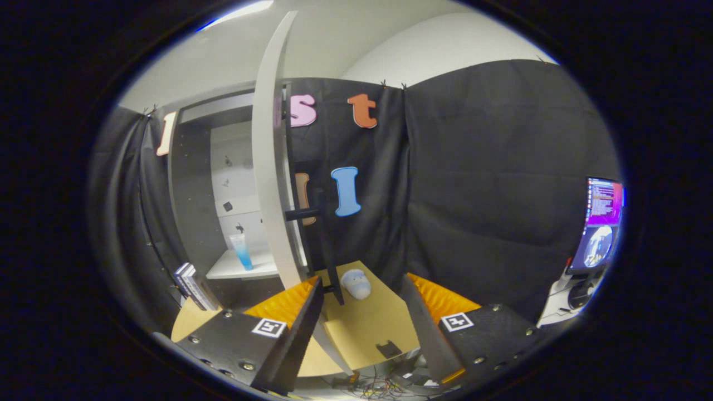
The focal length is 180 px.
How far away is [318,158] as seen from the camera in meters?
0.74

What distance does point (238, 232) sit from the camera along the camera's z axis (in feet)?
2.00

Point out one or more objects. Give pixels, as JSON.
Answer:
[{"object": "lit monitor", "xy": [602, 223]}, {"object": "cabinet", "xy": [191, 189]}, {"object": "pale shelf", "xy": [239, 268]}, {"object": "dark bar handle", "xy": [323, 239]}, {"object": "tan bench", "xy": [367, 328]}]

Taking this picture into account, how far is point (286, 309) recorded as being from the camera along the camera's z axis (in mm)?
86

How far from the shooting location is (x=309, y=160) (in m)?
0.72
